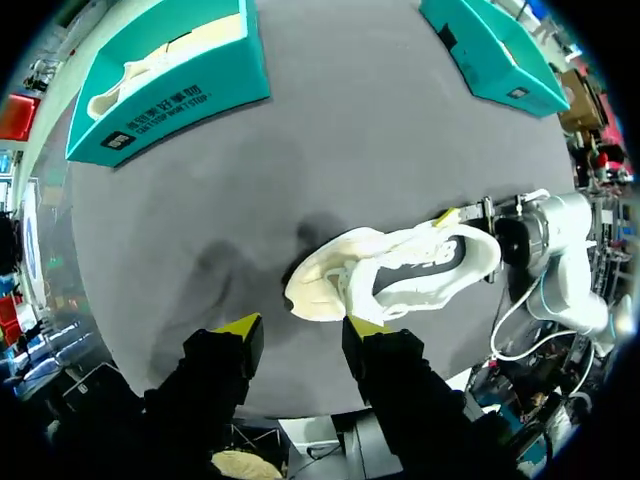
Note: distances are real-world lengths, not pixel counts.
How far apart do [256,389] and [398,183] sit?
0.453 metres

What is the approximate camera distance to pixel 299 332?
0.317 m

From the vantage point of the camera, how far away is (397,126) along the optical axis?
0.908ft

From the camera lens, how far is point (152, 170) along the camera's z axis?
0.940 feet

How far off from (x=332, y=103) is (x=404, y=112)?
0.118 m

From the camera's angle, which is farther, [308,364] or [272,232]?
[308,364]

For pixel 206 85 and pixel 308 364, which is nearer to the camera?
pixel 206 85

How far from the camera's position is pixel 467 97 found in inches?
10.28

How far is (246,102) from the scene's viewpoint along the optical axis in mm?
268

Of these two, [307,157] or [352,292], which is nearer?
[352,292]

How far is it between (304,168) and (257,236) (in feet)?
0.387

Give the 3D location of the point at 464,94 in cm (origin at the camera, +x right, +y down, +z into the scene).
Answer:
(30.1, -28.6, 26.0)

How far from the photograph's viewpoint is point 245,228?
29.8cm

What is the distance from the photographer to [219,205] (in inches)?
11.59

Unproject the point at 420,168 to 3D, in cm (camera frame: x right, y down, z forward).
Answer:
(16.7, -10.9, 28.5)

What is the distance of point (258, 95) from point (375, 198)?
0.236 meters

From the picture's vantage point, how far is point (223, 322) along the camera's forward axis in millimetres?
317

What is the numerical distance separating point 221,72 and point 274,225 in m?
0.225

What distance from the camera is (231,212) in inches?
11.63

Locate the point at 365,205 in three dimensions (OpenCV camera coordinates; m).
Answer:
(0.076, -0.048, 0.293)

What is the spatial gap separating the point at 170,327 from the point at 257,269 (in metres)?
0.237
